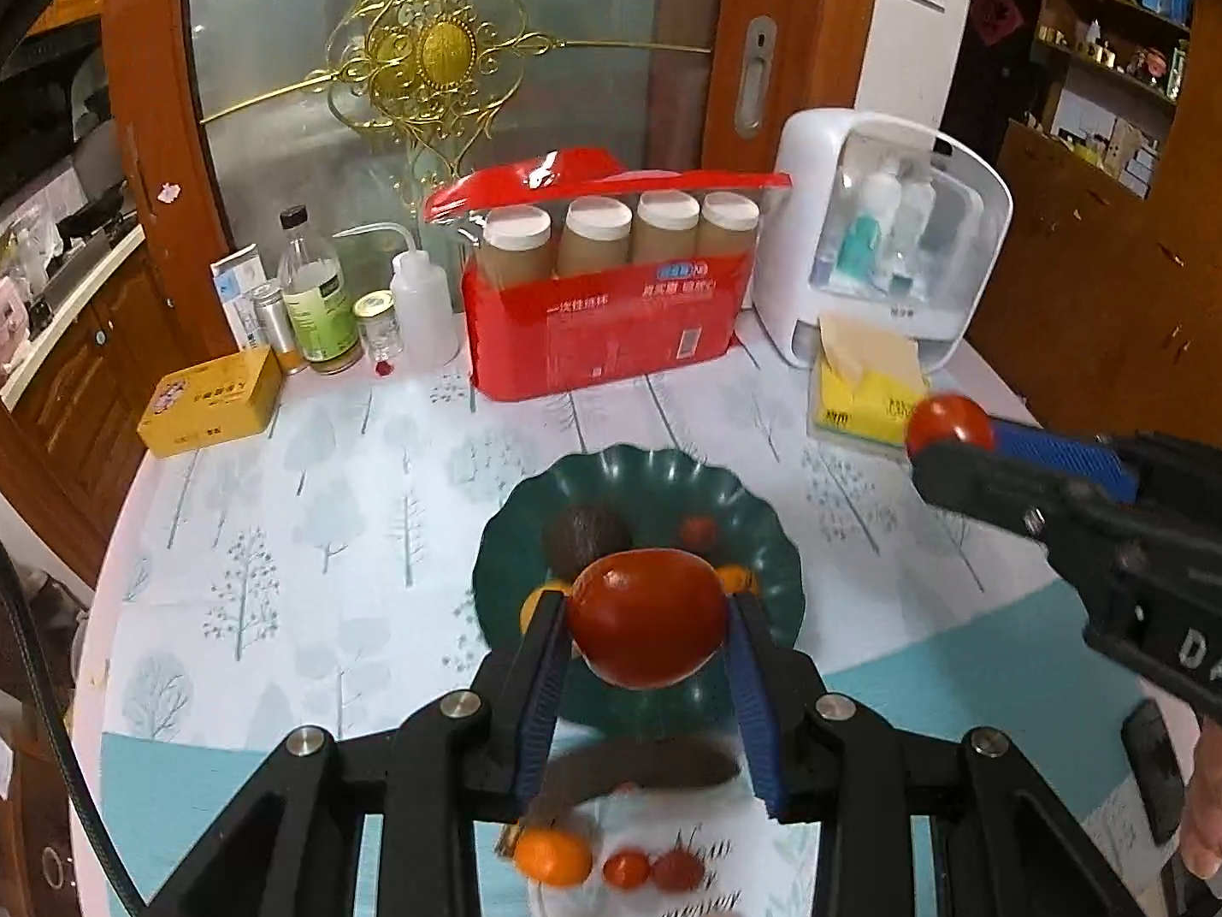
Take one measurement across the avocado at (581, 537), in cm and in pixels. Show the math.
Actual size ≈ 5.9 cm
Edge pixels: (547, 557), (621, 514)
Size in pixels = √((621 − 547)² + (557 − 514)²) = 86 px
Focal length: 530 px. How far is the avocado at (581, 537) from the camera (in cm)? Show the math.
Depth = focal length × actual size ÷ size in pixels = 530 × 5.9 ÷ 86 = 36.4 cm
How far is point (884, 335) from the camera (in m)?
0.498
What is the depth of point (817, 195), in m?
0.426
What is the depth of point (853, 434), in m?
0.492
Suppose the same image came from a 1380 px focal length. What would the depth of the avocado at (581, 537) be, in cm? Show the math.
Depth = focal length × actual size ÷ size in pixels = 1380 × 5.9 ÷ 86 = 94.7 cm
